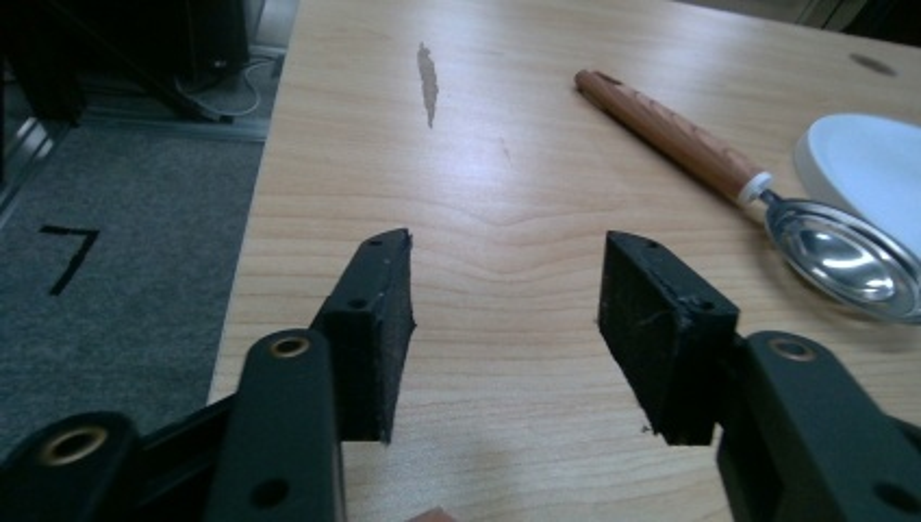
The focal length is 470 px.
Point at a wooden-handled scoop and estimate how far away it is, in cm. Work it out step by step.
Location: (717, 164)
Opposite edges: (658, 149), (682, 116)
Span in the image = sqrt((682 - 658)^2 + (149 - 116)^2) = 41 px
Physical span: about 2.0 cm
Depth = focal length * physical span / span in the image = 470 * 2.0 / 41 = 22.9 cm
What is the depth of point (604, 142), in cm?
24.8
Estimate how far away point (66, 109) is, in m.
1.089
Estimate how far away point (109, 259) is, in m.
0.895
